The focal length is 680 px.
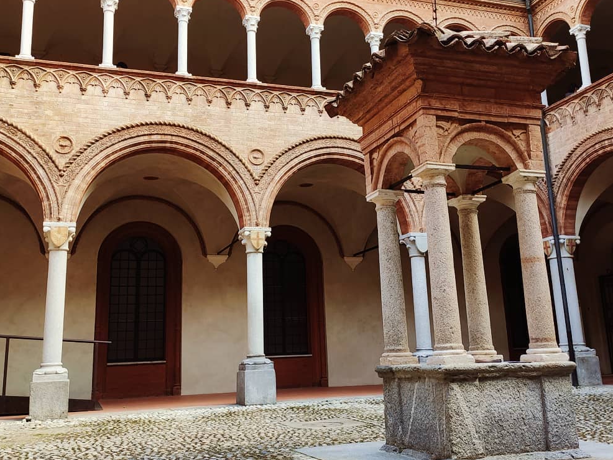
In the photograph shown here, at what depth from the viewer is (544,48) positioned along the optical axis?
630 centimetres

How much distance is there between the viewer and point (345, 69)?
17.9 metres

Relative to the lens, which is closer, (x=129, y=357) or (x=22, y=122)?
(x=22, y=122)

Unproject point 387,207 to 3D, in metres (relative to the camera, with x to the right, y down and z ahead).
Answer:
(0.85, -0.24, 7.17)

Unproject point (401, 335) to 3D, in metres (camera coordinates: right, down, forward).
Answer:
(0.93, 1.04, 6.77)

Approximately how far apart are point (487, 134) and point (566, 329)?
936cm

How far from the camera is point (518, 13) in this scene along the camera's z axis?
16.2 m

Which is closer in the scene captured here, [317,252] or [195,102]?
[195,102]

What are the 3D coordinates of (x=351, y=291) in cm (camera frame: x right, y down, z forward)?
(119, 162, 1806)

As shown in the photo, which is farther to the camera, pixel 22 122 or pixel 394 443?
pixel 22 122

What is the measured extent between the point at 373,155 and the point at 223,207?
9762 mm

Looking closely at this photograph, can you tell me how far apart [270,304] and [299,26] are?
6968 mm

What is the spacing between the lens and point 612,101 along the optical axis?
1358cm

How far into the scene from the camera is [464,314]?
1897 centimetres

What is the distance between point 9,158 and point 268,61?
767cm

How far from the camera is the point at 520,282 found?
19472 mm

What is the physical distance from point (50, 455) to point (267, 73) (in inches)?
491

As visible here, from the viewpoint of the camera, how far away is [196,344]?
1625 centimetres

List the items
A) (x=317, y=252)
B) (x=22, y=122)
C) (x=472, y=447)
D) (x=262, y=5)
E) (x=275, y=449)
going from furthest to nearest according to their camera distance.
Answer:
(x=317, y=252)
(x=262, y=5)
(x=22, y=122)
(x=275, y=449)
(x=472, y=447)

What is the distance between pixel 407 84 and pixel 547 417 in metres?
3.17

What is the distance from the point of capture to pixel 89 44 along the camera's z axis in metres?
16.1

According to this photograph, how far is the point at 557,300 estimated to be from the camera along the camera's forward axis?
14606mm

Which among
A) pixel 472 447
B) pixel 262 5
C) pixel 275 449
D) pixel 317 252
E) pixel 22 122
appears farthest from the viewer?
pixel 317 252
